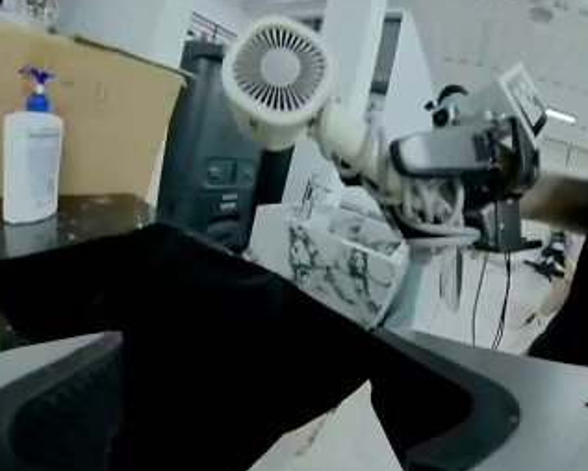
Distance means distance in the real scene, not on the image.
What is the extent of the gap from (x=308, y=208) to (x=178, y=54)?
2.237ft

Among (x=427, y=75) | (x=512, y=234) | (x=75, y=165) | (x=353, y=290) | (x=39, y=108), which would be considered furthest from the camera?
(x=427, y=75)

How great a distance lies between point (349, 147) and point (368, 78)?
1.329 metres

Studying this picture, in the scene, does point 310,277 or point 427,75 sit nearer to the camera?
point 310,277

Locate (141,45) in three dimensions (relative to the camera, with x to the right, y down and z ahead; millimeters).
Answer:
(-431, -547, 617)

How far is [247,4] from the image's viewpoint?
4.210 metres

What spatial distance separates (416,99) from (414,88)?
0.606 ft

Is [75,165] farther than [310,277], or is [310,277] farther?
[310,277]

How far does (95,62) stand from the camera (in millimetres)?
322

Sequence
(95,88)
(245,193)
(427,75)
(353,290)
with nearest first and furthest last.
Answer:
1. (95,88)
2. (353,290)
3. (245,193)
4. (427,75)

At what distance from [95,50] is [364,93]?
49.68 inches

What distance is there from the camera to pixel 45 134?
0.850 feet

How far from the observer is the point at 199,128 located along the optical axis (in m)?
0.956

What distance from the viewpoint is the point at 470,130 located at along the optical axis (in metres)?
0.178

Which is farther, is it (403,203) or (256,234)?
(256,234)

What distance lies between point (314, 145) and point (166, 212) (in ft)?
2.519

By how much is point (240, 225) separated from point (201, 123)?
55.7cm

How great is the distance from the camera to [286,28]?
0.496 ft

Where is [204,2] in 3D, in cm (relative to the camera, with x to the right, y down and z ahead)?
(-143.3, -399.1, 363.8)

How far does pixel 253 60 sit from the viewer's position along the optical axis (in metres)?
0.157

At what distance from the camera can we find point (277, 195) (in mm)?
1566

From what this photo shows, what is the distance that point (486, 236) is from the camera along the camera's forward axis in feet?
0.713

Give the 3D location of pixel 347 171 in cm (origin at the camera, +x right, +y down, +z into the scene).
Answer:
(4.3, -5.0, 21.6)
